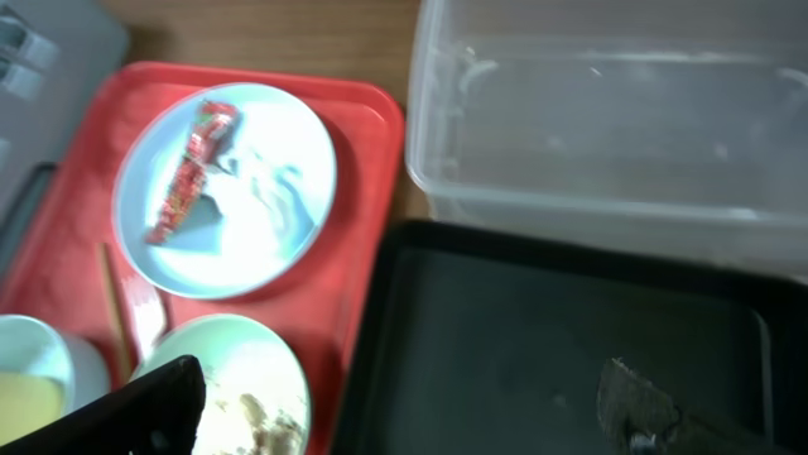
### Is it the pale round plate at (225, 253) or the black tray at (503, 314) that is farther from the gripper's fingertips?
the pale round plate

### in the image, relative to the red tray at (309, 303), is the black tray at (503, 314) left or right?
right

